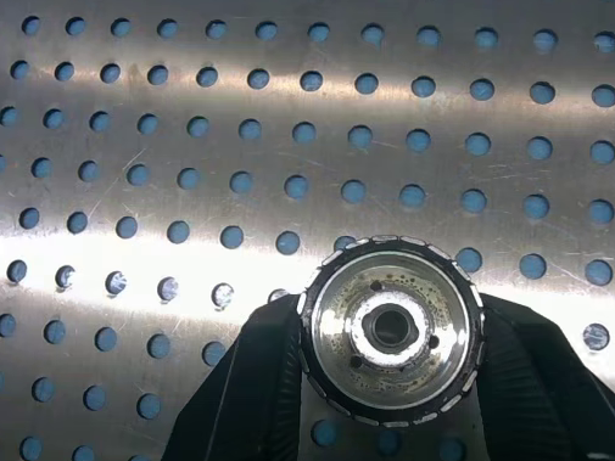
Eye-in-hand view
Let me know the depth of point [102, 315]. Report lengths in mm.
The camera is 145 millimeters from point [102, 315].
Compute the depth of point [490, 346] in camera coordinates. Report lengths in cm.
Roughly 8.4 centimeters from the viewpoint.
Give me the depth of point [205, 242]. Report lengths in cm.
I'd estimate 14.7 centimeters.
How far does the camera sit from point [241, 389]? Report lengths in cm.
Somewhere near 6.7 centimeters.
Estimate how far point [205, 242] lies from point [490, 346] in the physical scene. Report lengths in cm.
Somewhere around 9.1 centimeters.
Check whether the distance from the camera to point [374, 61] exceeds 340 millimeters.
no
